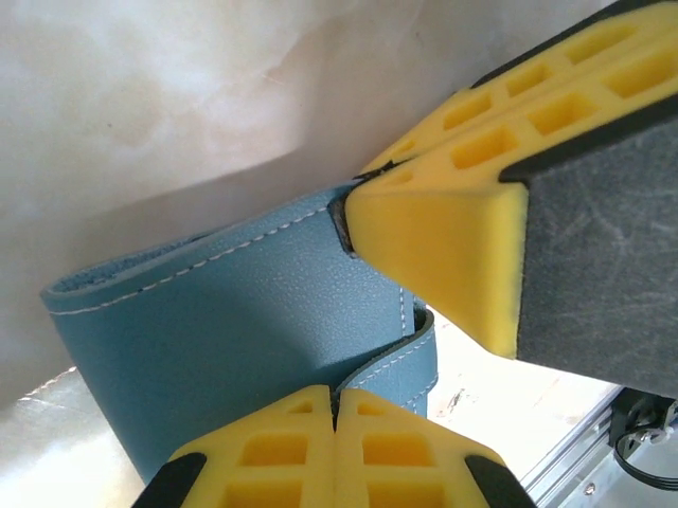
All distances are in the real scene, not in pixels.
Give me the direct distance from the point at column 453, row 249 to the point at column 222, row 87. Approximately 5.2 centimeters.
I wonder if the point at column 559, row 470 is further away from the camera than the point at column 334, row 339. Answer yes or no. Yes.
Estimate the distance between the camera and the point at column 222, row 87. Maybe 7.8 centimeters.
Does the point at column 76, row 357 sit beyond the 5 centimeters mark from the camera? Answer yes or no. Yes.
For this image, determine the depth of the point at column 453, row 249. It's about 6.7 centimeters away.
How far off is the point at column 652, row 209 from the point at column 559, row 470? Straight line: 27.1 centimeters.
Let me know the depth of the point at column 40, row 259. Its depth is about 7.3 centimeters.
